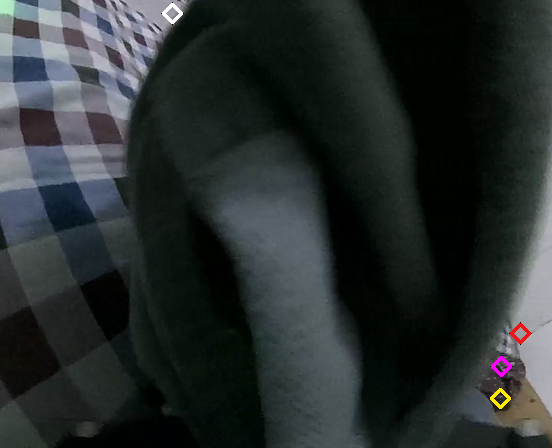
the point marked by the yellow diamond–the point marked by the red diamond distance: 49.3 centimeters
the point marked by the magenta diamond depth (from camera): 87.2 centimeters
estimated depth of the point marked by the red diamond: 119.5 centimeters
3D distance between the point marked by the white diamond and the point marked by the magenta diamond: 140.2 centimeters
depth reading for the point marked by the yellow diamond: 87.7 centimeters
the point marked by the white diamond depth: 50.6 centimeters
